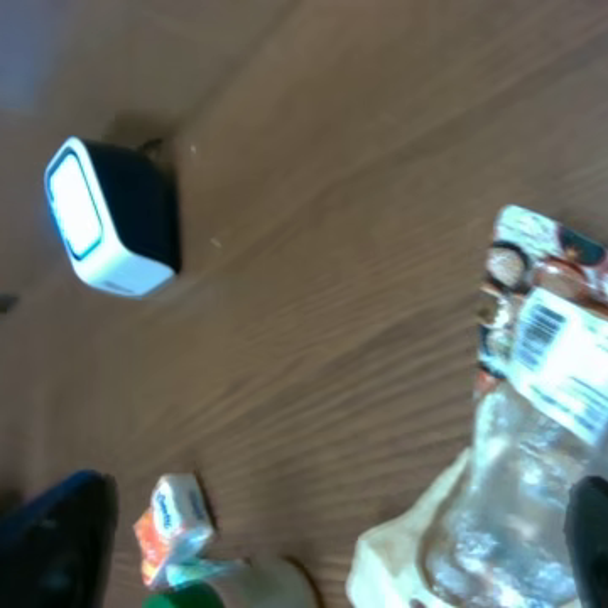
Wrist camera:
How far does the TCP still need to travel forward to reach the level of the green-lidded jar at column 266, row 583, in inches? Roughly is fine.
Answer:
6 inches
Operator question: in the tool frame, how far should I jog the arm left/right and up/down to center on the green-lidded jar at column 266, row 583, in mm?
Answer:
left by 50 millimetres; down by 202 millimetres
